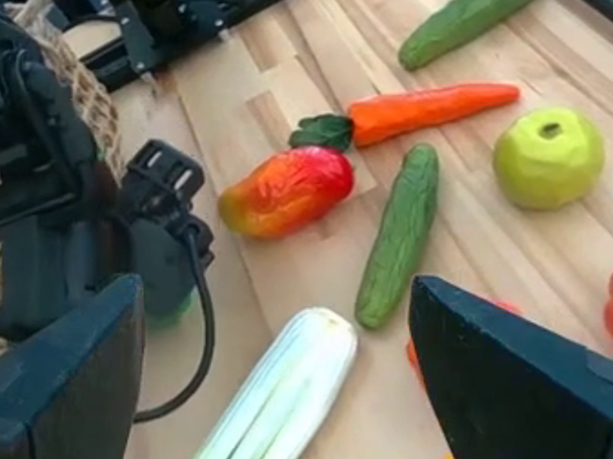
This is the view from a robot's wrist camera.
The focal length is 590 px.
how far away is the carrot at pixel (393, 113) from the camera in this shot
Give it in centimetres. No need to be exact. 52 cm
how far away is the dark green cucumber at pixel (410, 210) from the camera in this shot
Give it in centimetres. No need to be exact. 46 cm
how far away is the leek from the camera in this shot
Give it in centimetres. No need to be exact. 40 cm
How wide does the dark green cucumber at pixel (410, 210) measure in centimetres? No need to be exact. 3 cm
